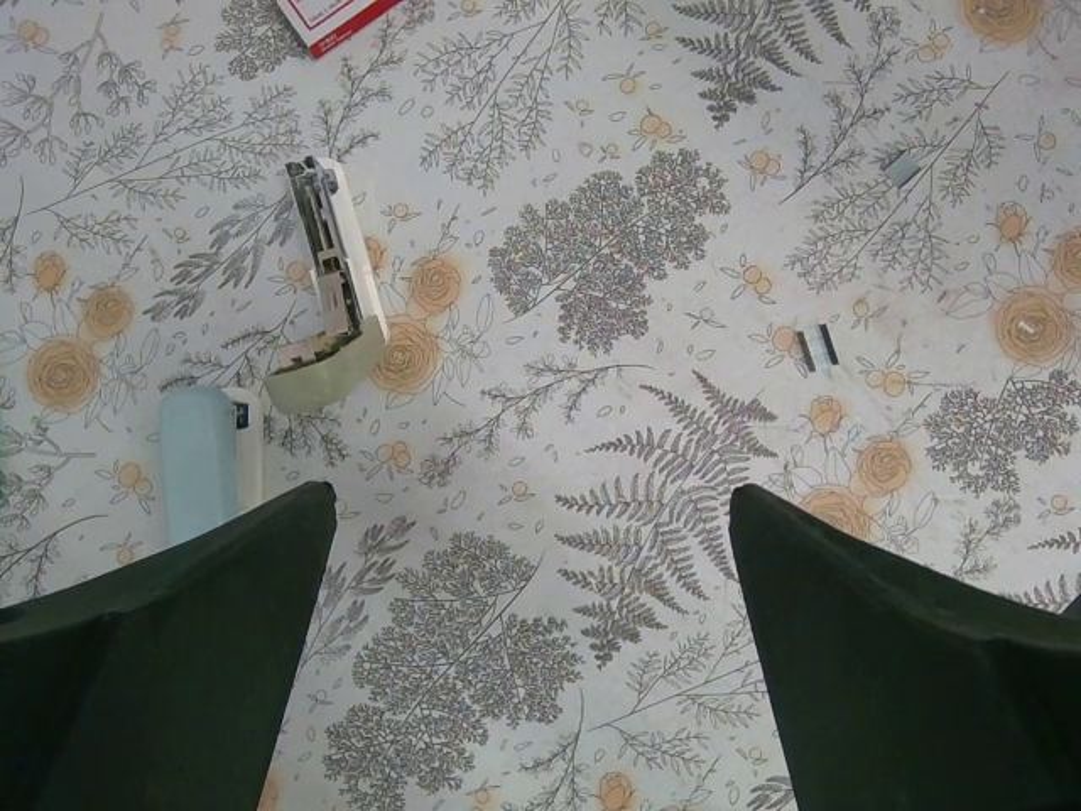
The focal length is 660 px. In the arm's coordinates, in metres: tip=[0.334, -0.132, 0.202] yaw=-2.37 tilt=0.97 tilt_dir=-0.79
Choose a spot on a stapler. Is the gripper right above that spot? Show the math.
Stapler: pixel (211, 426)
Spot straight below the gripper: (543, 486)
Gap right in the picture: about -0.148 m
Gap up in the picture: about 0.028 m
Picture right, in the arm's axes = (cos(yaw), sin(yaw)) = (cos(-2.37), sin(-2.37)) = (-0.717, -0.697)
Picture up, in the arm's axes = (-sin(yaw), cos(yaw)) = (0.697, -0.717)
Move = gap right * picture right + gap up * picture up = -0.148 * (-0.717, -0.697) + 0.028 * (0.697, -0.717) = (0.126, 0.083) m
New position = tip + move = (0.334, -0.132) + (0.126, 0.083) = (0.460, -0.049) m
Distance to move = sqrt(0.126^2 + 0.083^2) = 0.151 m
Lined up (within 0.02 m)? 0.151 >= 0.02, so no
